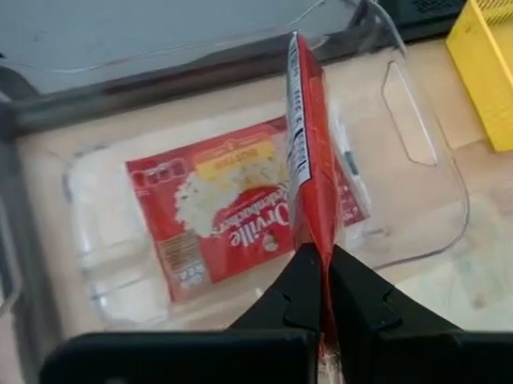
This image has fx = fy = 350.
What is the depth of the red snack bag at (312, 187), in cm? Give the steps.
Actual size: about 1.5 cm
Edge pixels: (290, 189), (336, 186)
Apparent size = sqrt((336 - 290)^2 + (189 - 186)^2) = 46 px
Depth = focal length * actual size / apparent size = 350 * 1.5 / 46 = 11.4 cm
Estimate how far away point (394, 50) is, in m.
0.335
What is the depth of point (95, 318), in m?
0.246
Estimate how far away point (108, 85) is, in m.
0.264
